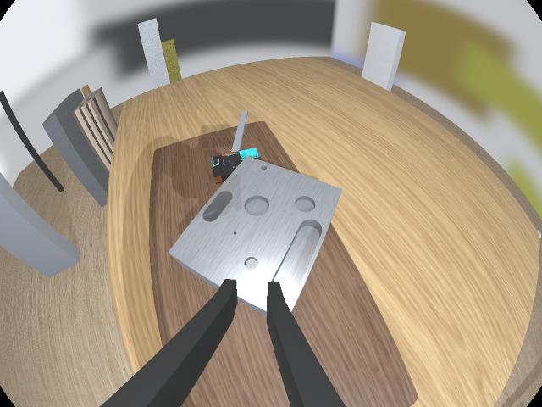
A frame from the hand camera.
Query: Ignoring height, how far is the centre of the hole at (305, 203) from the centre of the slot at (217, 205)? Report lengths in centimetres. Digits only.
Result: 12
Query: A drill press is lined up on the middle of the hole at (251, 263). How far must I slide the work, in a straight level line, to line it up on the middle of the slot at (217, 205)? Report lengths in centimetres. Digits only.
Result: 10
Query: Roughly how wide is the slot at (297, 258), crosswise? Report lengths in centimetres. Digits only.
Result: 3
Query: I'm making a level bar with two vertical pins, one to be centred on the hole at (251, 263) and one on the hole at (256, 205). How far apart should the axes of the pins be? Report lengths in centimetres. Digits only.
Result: 8
